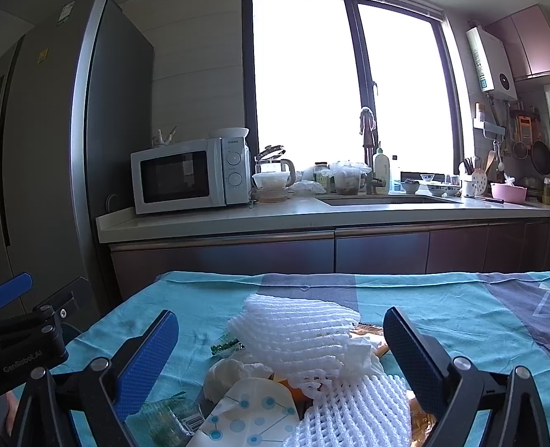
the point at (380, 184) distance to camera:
116 cm
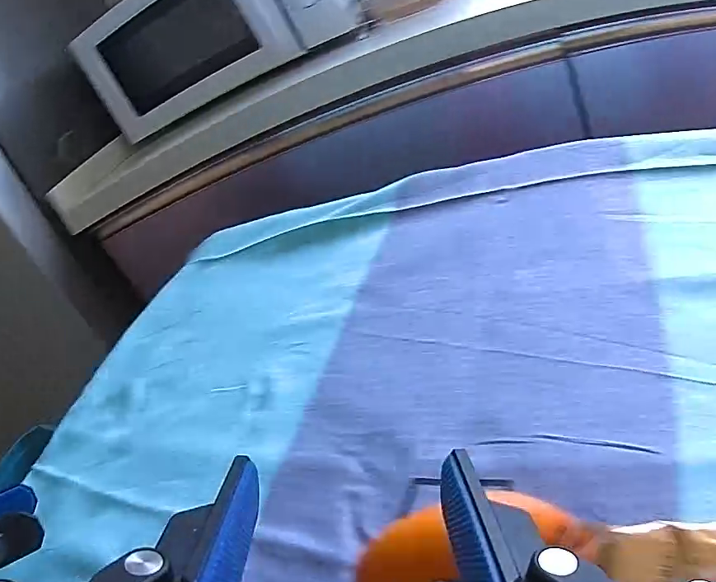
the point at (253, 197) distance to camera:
67 cm
